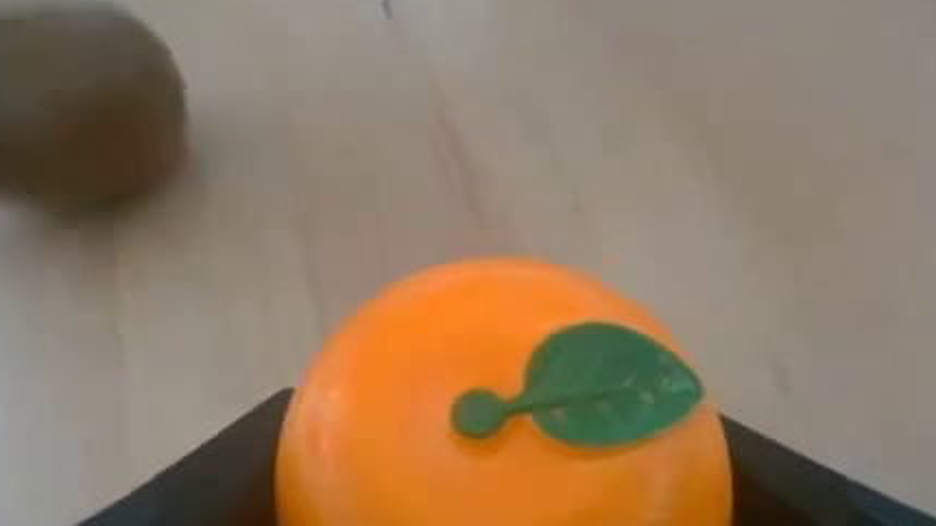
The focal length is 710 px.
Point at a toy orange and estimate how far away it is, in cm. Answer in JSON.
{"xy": [507, 500], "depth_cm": 6.6}
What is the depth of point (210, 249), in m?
0.18
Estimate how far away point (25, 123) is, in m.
0.16
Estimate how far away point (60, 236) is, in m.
0.19
